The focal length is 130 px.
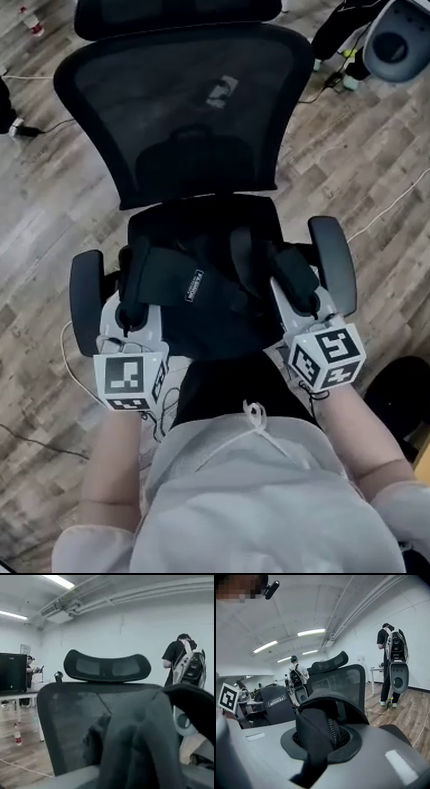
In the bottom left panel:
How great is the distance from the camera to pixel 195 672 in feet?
3.824

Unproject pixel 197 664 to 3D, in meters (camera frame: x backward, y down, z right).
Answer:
(-1.148, -0.184, 0.889)

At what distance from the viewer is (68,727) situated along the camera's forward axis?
438 millimetres

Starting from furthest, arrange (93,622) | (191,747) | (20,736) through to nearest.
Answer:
(93,622) → (20,736) → (191,747)

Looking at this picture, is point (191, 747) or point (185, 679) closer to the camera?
point (185, 679)

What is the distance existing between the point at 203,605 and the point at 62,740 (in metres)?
3.126

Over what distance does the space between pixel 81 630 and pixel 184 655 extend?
3.599m

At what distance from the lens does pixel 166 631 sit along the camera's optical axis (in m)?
2.551

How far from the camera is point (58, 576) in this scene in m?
2.258

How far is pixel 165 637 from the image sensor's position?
2562 millimetres

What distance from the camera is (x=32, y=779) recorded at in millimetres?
1059

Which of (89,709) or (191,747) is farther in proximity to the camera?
(191,747)

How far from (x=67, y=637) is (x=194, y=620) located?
12.608 ft

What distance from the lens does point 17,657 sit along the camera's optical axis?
163.4 centimetres

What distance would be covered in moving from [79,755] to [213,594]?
130.05 inches

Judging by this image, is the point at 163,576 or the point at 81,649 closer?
the point at 163,576

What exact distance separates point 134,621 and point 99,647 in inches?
45.39

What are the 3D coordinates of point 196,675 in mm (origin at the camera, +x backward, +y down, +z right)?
(-1170, -75, 895)

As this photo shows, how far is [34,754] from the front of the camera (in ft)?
4.954

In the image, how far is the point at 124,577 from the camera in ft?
9.603

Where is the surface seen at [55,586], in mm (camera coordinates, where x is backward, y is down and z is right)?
(-3378, -2637, -1513)

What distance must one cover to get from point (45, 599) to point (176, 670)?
468.7 cm

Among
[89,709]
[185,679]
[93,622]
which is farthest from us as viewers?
[93,622]
